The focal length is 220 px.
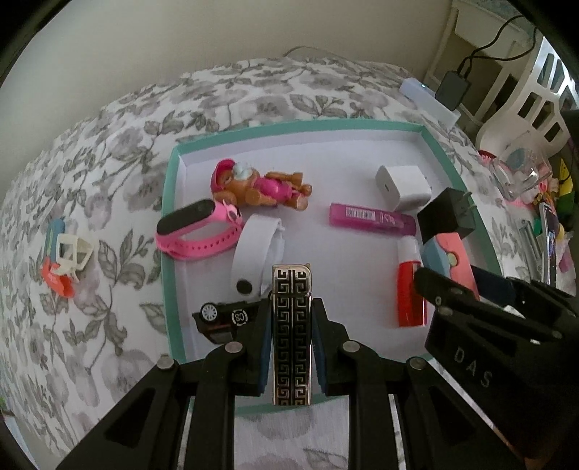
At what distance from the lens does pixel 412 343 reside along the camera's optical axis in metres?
0.15

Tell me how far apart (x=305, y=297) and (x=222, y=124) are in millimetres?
230

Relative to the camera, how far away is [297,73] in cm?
28.4

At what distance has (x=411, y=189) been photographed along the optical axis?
0.17m

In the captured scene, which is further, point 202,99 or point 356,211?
point 202,99

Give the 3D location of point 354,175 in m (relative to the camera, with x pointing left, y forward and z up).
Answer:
(-0.064, 0.204, 0.071)

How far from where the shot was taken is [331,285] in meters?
0.17

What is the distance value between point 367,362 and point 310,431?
0.12 meters

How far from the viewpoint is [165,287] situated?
13.7cm

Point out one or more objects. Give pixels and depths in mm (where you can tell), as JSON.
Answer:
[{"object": "white strap", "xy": [257, 250], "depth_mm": 128}, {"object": "black toy car", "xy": [226, 320], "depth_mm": 123}, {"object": "red tube", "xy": [411, 289]}, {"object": "teal-rimmed tray", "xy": [169, 277], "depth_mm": 145}]

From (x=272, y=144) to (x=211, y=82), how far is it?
212 mm

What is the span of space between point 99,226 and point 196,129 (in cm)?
16.4

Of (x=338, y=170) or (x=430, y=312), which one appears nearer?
(x=430, y=312)

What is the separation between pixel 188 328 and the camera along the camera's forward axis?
0.492ft

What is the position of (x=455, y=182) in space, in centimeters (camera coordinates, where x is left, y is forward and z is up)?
(-18.5, 18.8, 7.4)

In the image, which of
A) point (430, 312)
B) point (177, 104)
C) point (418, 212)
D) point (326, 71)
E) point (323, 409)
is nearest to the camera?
point (323, 409)

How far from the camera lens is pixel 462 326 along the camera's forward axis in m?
0.06

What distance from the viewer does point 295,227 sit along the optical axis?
0.18 meters
